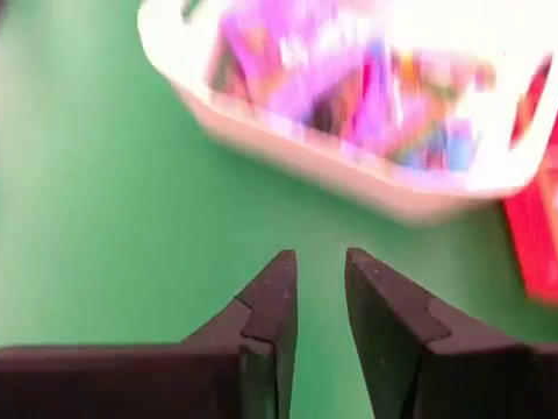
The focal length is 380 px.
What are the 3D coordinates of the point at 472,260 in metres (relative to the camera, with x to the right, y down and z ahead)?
(0.115, 0.030, 0.224)

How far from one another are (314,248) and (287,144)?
0.217 feet

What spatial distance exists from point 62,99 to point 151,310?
0.554ft

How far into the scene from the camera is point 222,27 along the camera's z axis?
24.7 centimetres

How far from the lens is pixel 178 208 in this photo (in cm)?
24.3

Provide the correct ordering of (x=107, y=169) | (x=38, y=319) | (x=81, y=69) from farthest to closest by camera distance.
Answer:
(x=81, y=69) → (x=107, y=169) → (x=38, y=319)

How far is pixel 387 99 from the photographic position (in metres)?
0.215

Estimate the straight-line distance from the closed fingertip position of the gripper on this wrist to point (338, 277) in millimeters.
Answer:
120

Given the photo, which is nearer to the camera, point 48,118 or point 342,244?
point 342,244

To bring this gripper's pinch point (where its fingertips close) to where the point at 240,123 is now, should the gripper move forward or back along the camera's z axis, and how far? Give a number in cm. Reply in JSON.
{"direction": "forward", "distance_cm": 9.8}

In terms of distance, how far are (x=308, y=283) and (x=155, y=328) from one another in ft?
0.306

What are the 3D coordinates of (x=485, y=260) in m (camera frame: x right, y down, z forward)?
(0.123, 0.030, 0.224)

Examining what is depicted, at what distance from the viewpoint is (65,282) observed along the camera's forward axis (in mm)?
230

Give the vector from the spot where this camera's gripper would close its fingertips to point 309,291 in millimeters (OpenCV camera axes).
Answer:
(8, 29, 113)

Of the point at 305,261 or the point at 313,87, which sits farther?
the point at 305,261

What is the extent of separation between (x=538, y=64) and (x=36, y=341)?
316 mm

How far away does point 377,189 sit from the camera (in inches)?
8.08

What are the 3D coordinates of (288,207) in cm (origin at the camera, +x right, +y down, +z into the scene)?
(0.6, -0.1, 23.9)

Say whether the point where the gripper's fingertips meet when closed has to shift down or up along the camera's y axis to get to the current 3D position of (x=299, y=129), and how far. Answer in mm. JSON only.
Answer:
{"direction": "up", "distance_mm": 62}

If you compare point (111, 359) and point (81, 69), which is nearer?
point (111, 359)

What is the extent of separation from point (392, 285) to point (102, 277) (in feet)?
0.652

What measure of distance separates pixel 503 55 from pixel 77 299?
0.964 ft

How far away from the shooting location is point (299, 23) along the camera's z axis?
0.227 meters

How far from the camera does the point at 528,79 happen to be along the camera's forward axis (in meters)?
0.197

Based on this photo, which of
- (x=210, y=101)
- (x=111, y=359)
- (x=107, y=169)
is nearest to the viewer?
(x=111, y=359)

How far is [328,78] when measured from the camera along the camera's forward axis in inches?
8.04

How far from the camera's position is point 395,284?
85 millimetres
